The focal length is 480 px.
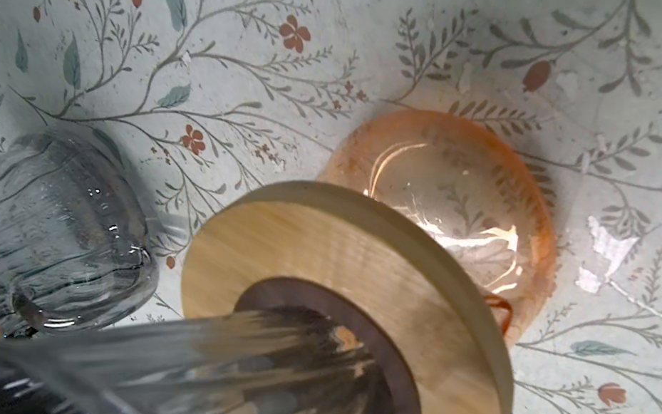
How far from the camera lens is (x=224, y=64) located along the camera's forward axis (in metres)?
0.239

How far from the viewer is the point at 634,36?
0.477 feet

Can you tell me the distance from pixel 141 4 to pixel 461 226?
0.186m

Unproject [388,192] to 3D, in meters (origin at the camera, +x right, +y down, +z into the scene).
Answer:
(0.024, -0.005, 0.192)

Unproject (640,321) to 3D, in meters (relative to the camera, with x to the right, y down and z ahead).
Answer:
(0.123, 0.042, 0.175)

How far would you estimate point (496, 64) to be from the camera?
6.75 inches

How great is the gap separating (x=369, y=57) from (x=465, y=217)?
72mm

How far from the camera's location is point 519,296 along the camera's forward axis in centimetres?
17.8

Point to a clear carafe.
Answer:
(52, 239)

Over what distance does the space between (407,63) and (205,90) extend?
0.361ft

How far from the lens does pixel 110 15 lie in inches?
10.51

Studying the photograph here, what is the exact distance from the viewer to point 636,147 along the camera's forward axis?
15.5 cm

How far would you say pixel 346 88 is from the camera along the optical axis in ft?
0.683

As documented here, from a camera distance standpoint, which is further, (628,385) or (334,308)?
(628,385)

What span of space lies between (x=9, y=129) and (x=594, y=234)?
1.225 ft

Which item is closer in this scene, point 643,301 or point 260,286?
point 260,286

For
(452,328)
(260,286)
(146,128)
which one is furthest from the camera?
(146,128)

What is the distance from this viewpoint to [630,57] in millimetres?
148
